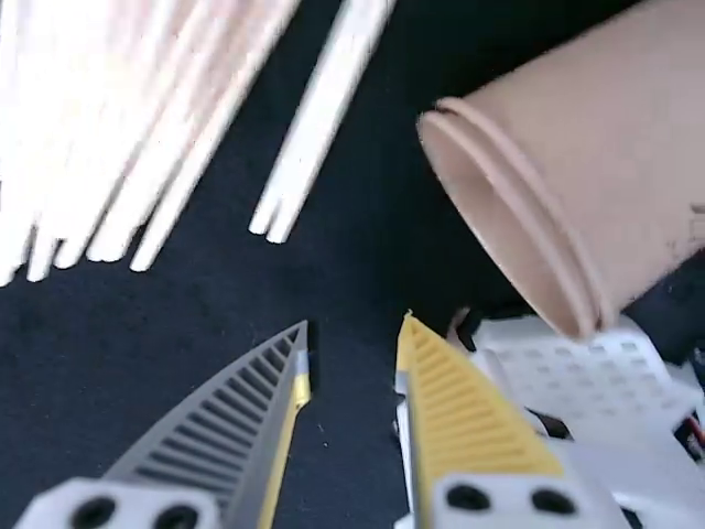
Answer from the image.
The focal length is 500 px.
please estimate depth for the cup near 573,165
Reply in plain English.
Relative to the camera, the cup near 573,165 sits at a depth of 10.9 centimeters.
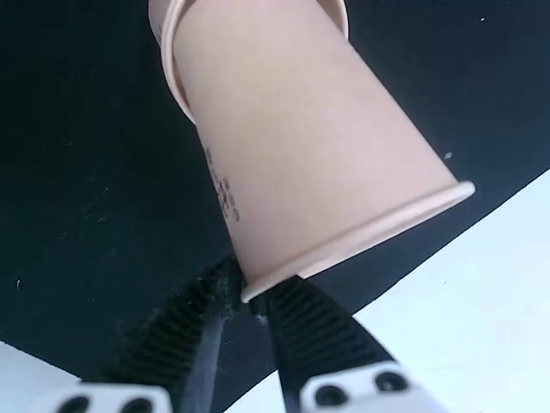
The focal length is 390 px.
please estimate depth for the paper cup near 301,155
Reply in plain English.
Relative to the camera, the paper cup near 301,155 sits at a depth of 10.6 centimeters.
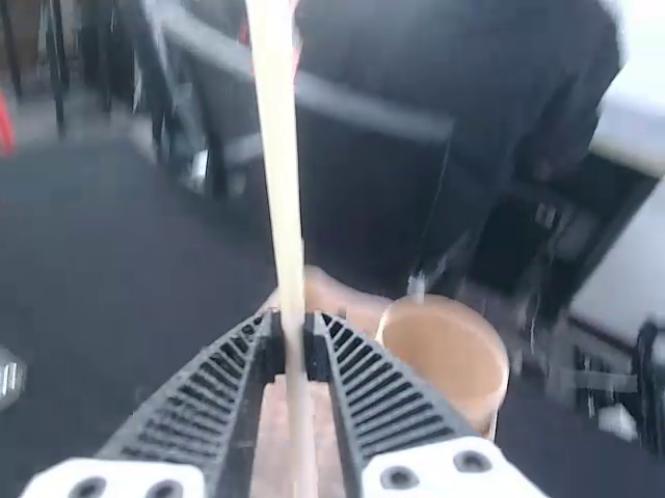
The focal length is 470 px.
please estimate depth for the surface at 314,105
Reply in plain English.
Relative to the camera, the surface at 314,105 sits at a depth of 60.1 centimeters.
